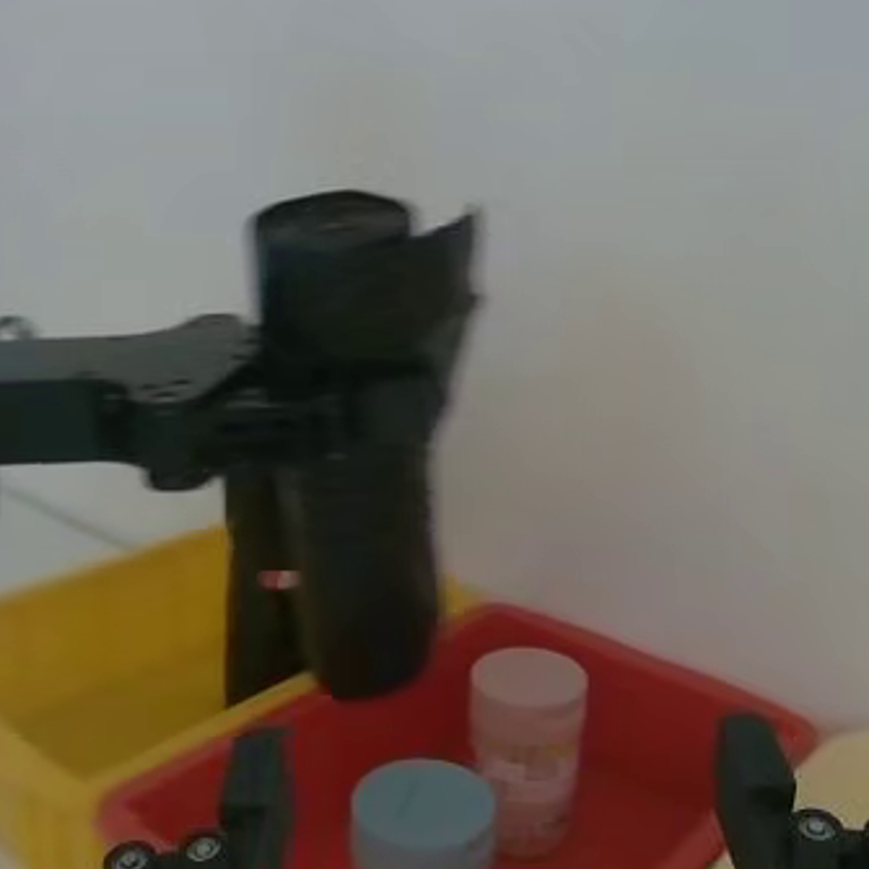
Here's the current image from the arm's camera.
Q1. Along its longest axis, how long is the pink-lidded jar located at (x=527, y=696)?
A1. 8.9cm.

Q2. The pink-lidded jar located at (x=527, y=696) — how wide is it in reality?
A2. 4.4cm.

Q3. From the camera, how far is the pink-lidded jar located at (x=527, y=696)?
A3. 42.2cm.

